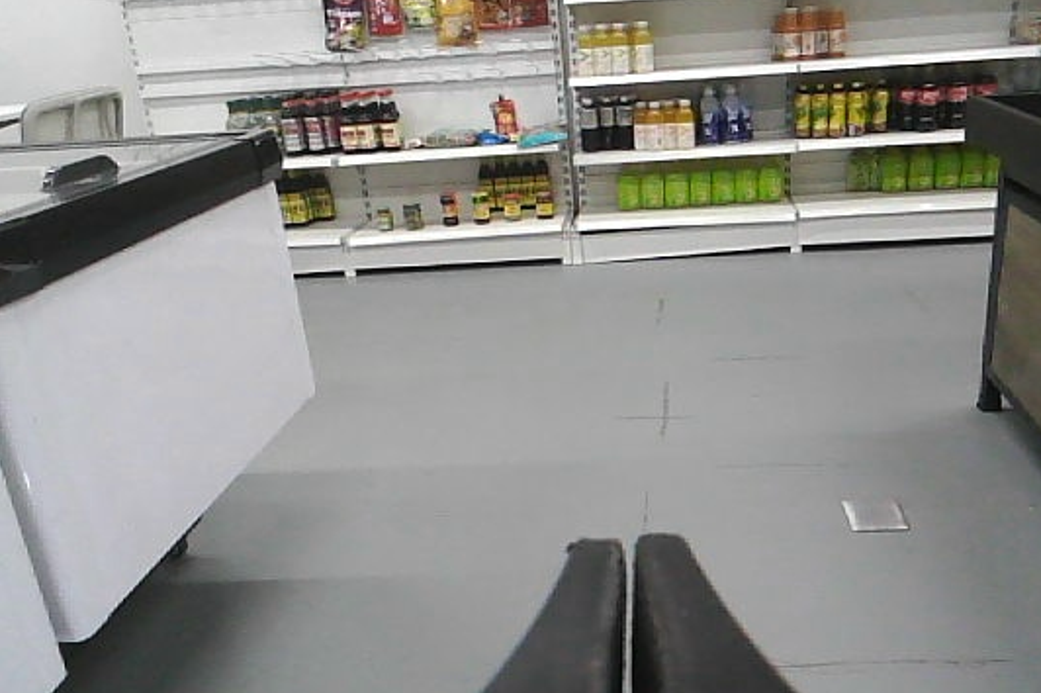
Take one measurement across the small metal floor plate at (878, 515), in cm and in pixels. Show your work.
Actual span ~ 11.6 cm
Edge pixels: (846, 515), (905, 515)
Span in pixels = 905 - 846 = 59 px
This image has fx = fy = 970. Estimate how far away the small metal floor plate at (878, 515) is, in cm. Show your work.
Depth = focal length * actual span / span in pixels = 970 * 11.6 / 59 = 190.7 cm
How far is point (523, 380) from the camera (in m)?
2.800
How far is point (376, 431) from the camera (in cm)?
253.3
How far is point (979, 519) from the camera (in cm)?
193.7
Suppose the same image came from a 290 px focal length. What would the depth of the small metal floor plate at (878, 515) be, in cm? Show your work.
Depth = focal length * actual span / span in pixels = 290 * 11.6 / 59 = 57.0 cm
